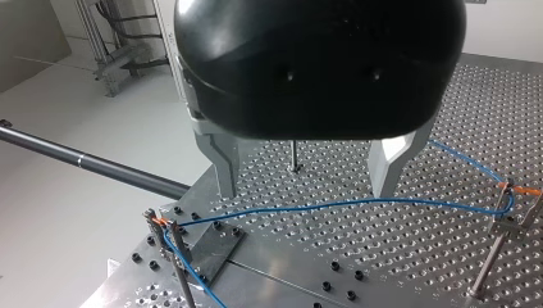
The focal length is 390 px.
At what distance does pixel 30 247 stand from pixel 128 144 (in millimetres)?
624

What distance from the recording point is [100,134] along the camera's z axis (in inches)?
77.77

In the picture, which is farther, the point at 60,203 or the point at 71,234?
the point at 60,203

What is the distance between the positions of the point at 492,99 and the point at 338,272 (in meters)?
0.51

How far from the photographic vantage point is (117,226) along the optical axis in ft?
4.99

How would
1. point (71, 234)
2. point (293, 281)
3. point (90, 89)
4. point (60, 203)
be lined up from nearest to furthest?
point (293, 281), point (71, 234), point (60, 203), point (90, 89)

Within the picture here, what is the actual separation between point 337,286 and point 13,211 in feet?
5.34

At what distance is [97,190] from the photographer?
1.68 metres

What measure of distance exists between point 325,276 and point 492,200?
0.27m

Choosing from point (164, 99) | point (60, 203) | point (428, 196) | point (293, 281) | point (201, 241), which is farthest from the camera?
point (164, 99)

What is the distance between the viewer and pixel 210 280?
18.74 inches

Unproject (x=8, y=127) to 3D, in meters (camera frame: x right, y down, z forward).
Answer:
(-0.557, -0.073, 0.815)

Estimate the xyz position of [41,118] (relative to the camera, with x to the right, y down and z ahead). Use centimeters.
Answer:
(-126.4, -23.9, 212.0)

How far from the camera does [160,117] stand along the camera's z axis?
6.737ft

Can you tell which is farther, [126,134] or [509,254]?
[126,134]

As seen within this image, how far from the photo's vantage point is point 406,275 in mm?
470

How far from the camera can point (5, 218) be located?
1.58 meters

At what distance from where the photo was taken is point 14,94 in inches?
92.46

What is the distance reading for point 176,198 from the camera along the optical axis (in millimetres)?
654

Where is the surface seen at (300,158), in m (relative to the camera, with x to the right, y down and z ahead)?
(0.043, -0.007, 0.651)

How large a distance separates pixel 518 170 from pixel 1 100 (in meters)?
2.65

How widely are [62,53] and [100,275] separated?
6.314ft
